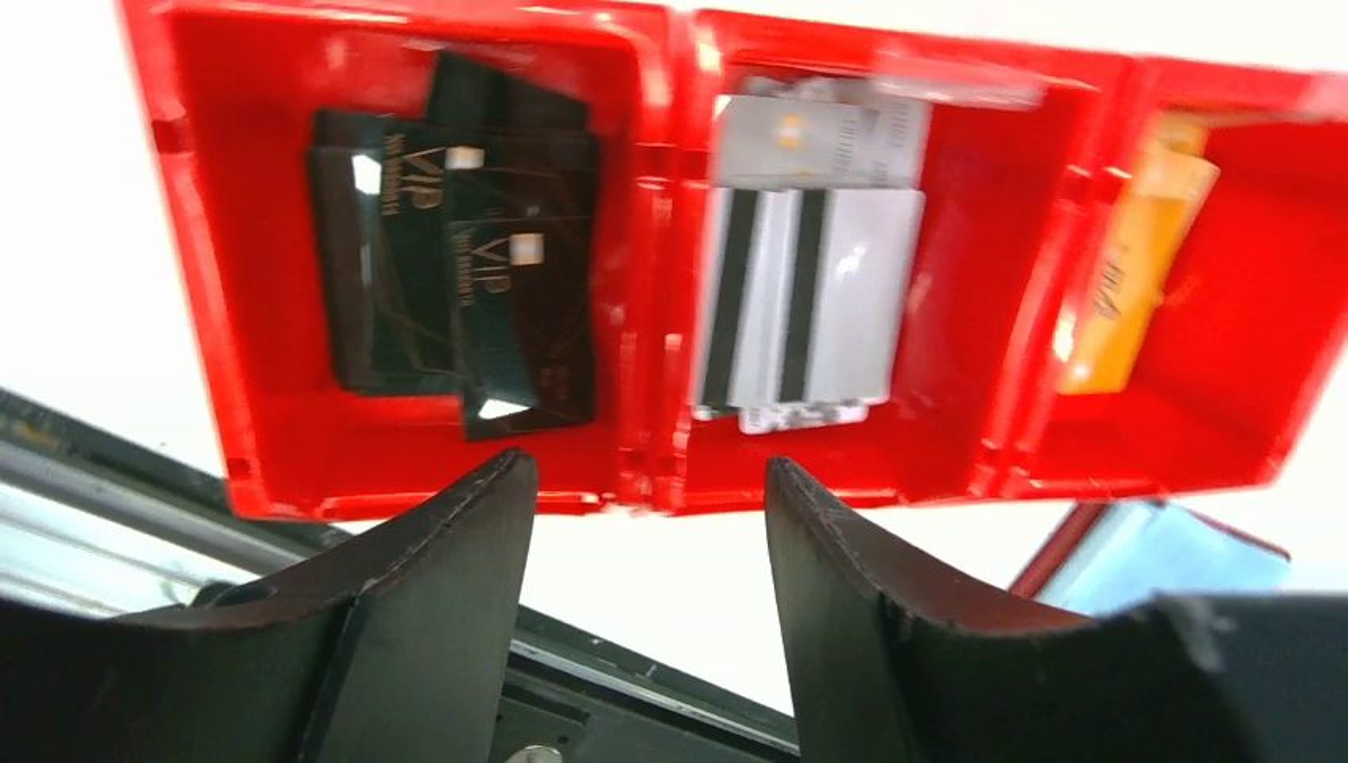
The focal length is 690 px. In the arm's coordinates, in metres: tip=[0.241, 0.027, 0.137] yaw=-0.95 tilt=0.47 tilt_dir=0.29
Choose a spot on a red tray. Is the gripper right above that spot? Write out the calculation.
Red tray: pixel (334, 453)
Going straight down, the gripper lands at: (623, 368)
Error right in the image ~ -0.103 m
Error up in the image ~ -0.050 m
Image right, in the arm's axes = (cos(yaw), sin(yaw)) = (cos(-0.95), sin(-0.95)) = (0.582, -0.813)
Image up, in the arm's axes = (-sin(yaw), cos(yaw)) = (0.813, 0.582)
Move = error right * image right + error up * image up = -0.103 * (0.582, -0.813) + (-0.050) * (0.813, 0.582) = (-0.101, 0.055) m
Goal = tip + move = (0.241, 0.027) + (-0.101, 0.055) = (0.140, 0.082) m
Length of the move = sqrt((-0.101)**2 + 0.055**2) = 0.115 m
Lined up (within 0.02 m)? 0.115 >= 0.02, so no
